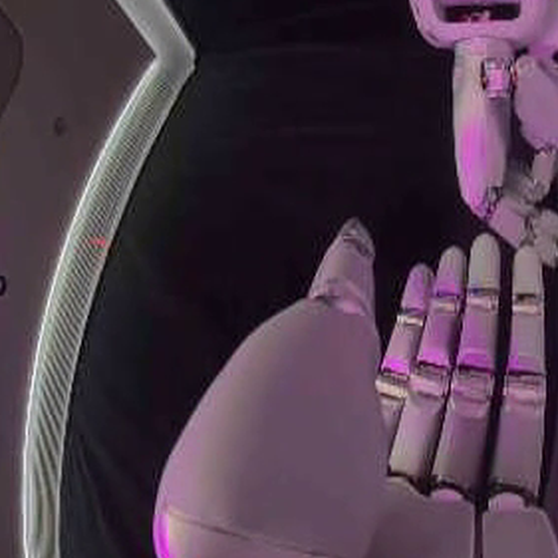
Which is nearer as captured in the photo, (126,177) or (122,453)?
(122,453)

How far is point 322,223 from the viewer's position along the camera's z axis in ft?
1.95

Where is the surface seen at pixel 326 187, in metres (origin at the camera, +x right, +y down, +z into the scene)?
(0.106, -0.171, 0.618)

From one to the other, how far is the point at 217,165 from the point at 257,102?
0.697 feet

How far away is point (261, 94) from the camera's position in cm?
82.5

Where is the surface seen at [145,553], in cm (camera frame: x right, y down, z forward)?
(-39.4, 56.4, 54.8)

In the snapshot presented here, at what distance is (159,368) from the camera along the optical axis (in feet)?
2.19

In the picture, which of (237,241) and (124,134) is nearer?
(237,241)

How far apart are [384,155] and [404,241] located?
18.6cm

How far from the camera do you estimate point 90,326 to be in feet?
2.86

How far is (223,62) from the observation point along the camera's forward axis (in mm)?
1003

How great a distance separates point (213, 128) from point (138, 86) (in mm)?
446

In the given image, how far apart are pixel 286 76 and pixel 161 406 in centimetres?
85.1

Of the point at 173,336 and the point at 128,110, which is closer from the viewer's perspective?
the point at 173,336

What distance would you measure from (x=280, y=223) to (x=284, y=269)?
0.10 meters

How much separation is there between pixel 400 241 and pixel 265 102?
56.4cm

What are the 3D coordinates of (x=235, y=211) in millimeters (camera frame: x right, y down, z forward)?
(-115, -139, 705)

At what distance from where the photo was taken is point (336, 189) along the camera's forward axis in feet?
1.99

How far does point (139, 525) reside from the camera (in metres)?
0.57

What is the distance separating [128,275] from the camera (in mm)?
830

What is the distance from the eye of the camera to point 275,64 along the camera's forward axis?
858 millimetres
